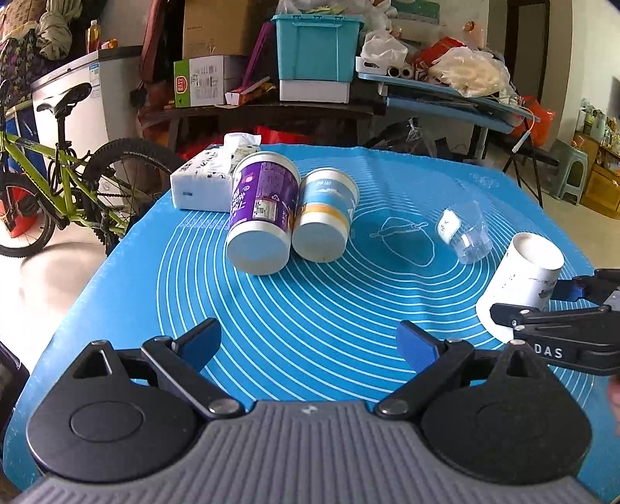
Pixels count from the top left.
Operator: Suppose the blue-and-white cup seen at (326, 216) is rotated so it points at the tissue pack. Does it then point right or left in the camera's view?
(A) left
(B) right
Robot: A
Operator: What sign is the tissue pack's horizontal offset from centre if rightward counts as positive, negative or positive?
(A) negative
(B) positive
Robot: A
